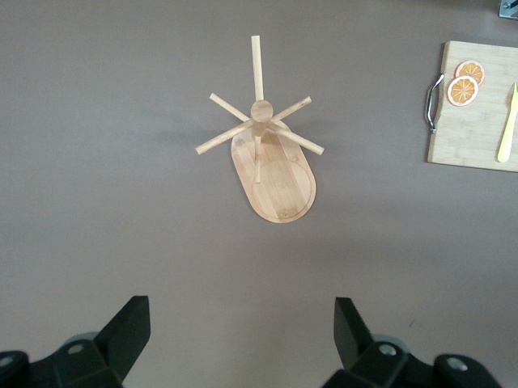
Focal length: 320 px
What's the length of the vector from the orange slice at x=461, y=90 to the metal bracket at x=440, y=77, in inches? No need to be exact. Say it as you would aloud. Two inches.
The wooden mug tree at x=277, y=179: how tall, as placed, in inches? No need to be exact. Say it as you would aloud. Eleven inches.
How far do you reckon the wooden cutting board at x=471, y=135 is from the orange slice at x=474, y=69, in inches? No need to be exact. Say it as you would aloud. Five inches.
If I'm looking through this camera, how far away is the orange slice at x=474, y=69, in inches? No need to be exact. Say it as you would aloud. Twenty-four inches.
